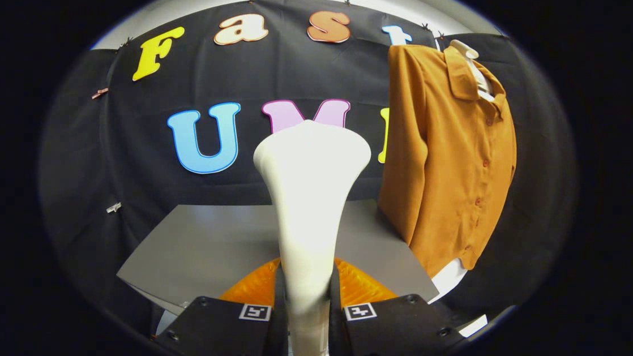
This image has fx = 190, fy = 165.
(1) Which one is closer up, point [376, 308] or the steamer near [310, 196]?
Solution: point [376, 308]
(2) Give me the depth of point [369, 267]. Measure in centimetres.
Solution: 25.3 centimetres
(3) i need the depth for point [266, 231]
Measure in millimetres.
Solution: 337 millimetres
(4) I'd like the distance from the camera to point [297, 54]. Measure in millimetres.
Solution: 619 millimetres
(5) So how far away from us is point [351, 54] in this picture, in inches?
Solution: 26.4 inches
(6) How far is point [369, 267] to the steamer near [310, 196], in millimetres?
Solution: 218 millimetres
